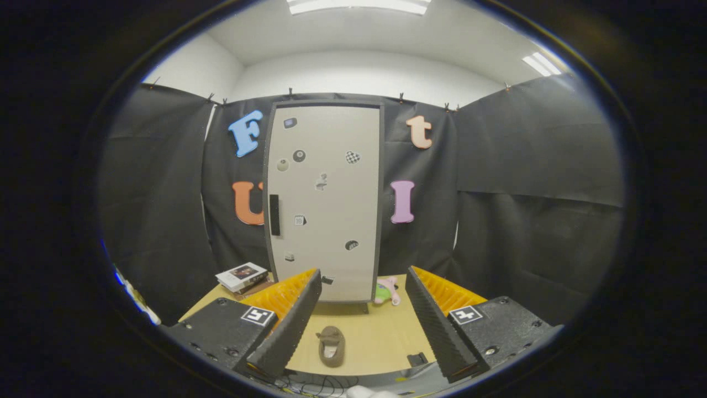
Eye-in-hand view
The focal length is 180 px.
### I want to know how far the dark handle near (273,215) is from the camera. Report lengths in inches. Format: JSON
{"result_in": 20.8}

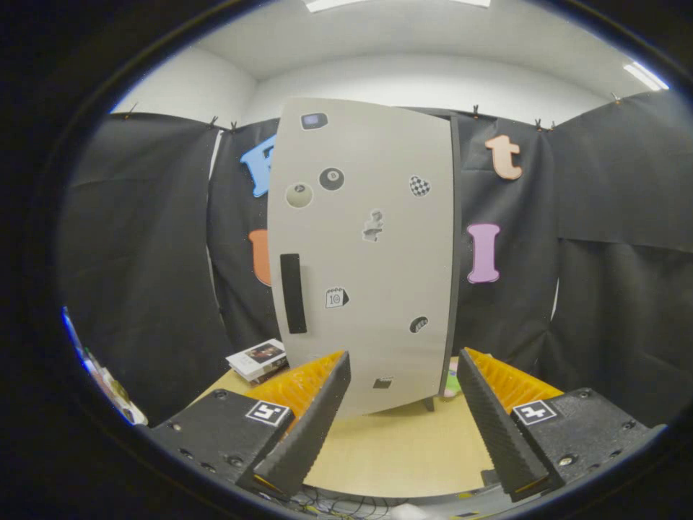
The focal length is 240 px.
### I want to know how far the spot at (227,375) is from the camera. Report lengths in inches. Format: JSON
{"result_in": 28.9}

